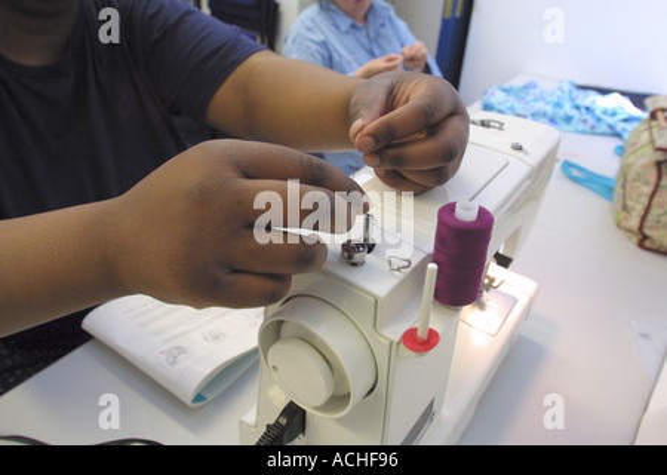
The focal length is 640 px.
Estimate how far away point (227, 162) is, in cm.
41.4
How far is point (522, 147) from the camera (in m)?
0.598
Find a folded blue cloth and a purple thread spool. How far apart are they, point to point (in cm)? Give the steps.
Folded blue cloth: at (566, 107), depth ≈ 133.4 cm
Purple thread spool: at (461, 251), depth ≈ 44.2 cm
Offset in the image plane ≈ 48.5 cm
Depth offset = 133.4 - 44.2 = 89.2 cm
Straight-line distance = √(offset in the image plane² + depth offset²) = √(48.5² + 89.2²) = 101.5 cm
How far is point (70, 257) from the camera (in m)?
0.441
